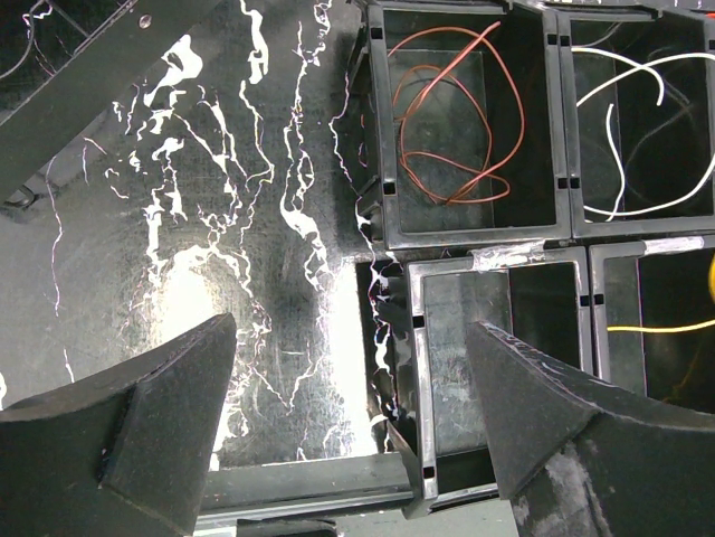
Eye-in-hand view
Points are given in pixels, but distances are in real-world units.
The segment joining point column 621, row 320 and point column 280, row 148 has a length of twelve inches.
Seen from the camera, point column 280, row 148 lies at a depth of twelve inches.
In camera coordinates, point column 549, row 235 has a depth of ten inches.
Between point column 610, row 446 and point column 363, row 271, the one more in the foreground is point column 610, row 446.
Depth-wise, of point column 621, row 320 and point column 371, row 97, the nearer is point column 371, row 97.
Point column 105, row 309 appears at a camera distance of eleven inches.
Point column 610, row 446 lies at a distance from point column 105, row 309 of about twelve inches.
